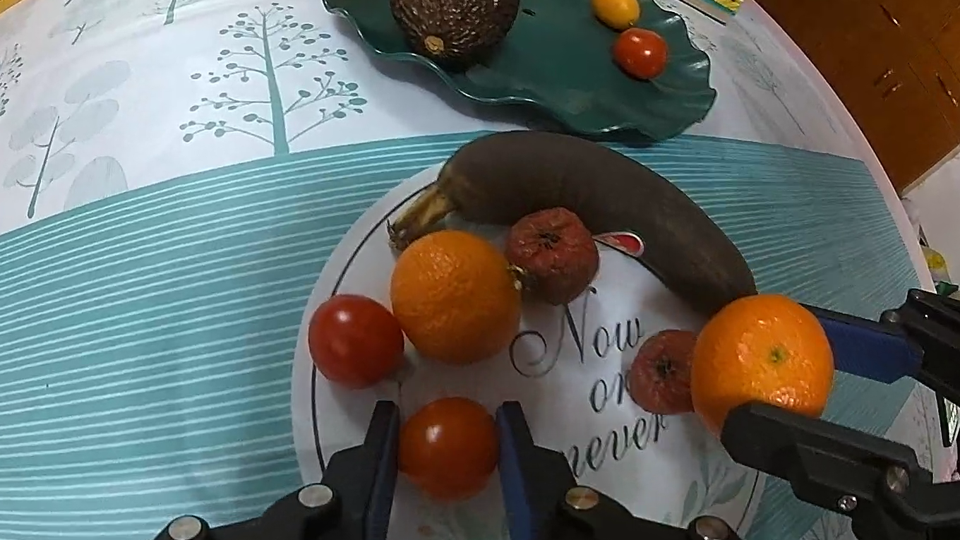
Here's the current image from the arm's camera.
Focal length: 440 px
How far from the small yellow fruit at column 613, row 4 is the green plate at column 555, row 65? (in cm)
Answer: 8.6 centimeters
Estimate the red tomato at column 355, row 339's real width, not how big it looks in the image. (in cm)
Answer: About 2.6 centimeters across.
